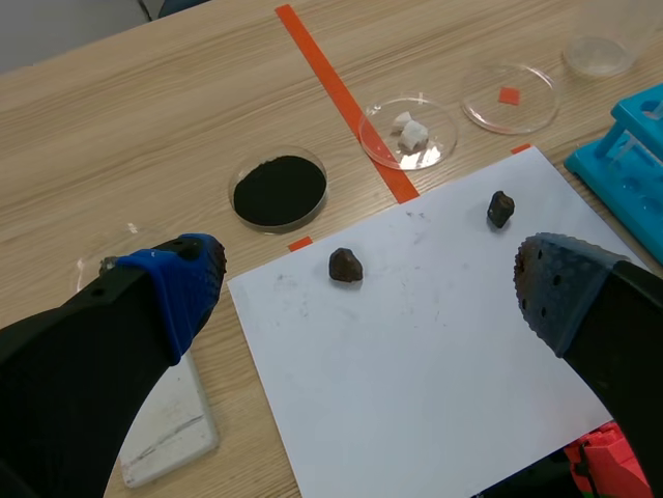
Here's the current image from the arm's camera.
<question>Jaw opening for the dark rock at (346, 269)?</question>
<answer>about 2.4 cm</answer>
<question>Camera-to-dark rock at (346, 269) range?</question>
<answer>about 31.4 cm</answer>
